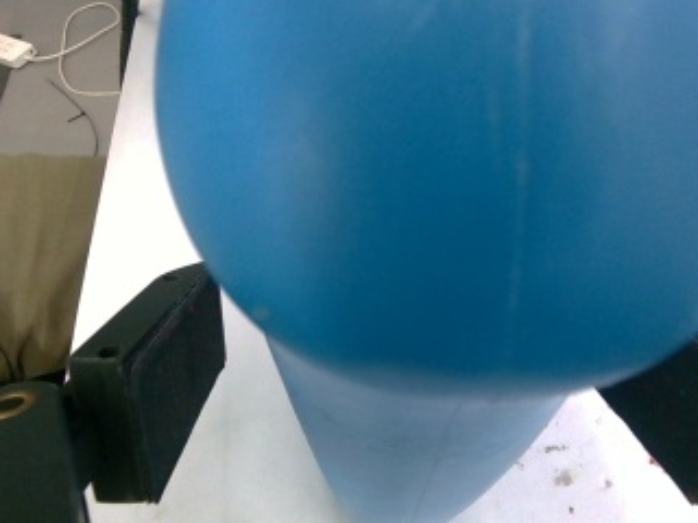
For this image, determine the depth of the surface at (x=502, y=502).
=> About 16.1 centimetres.
For this image, determine the depth of the surface at (x=550, y=458).
=> About 16.7 centimetres.
For this image, determine the depth of the surface at (x=118, y=349).
=> About 6.5 centimetres.
For this image, determine the depth of the surface at (x=289, y=428).
=> About 17.6 centimetres.
For this image, determine the depth of the surface at (x=160, y=253).
=> About 22.0 centimetres.
For this image, determine the depth of the surface at (x=83, y=441).
=> About 6.1 centimetres.
